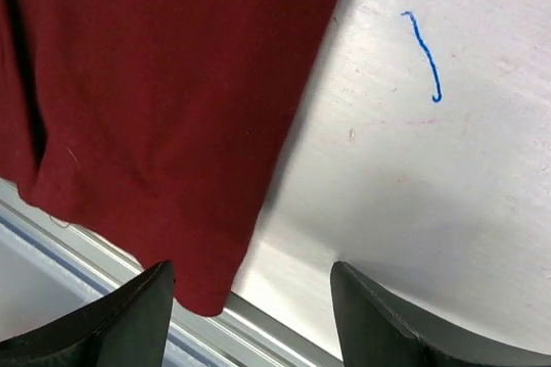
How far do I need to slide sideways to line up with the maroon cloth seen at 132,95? left 4.4 centimeters
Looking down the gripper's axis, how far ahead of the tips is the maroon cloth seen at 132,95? approx. 4.9 centimeters
